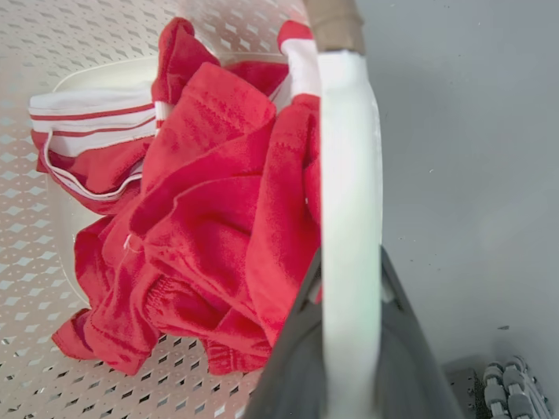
Q: distance between the point at [82, 362] and the point at [54, 236]? Measure in mm.
102 mm
Q: distance between the point at [19, 329] and the point at [102, 152]? Measure in mm.
134 mm
Q: distance between the point at [49, 355] and the point at [42, 132]? Measure in mm.
159 mm
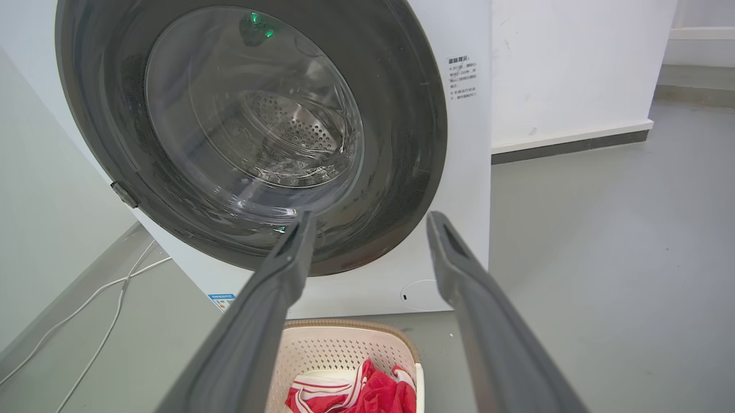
Q: distance between the point at [339, 187] and the point at [389, 291]? Measure in mm.
268 mm
Q: distance between the point at [401, 126] and the point at [257, 293]? Measure in mm.
282 mm
Q: distance between the point at [49, 284] and the point at [653, 235]? Measure in mm.
1954 mm
